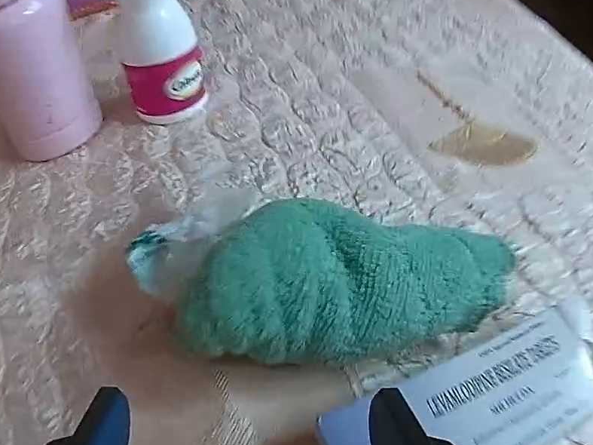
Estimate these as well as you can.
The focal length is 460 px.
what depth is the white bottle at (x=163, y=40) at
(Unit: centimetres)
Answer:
23.8 cm
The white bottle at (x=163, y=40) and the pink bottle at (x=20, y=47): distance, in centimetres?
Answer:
8.3 cm
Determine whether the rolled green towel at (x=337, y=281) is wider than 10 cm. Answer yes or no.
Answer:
No
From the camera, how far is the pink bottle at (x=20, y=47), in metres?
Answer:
0.213 m
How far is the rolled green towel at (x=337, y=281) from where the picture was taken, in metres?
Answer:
0.148 m
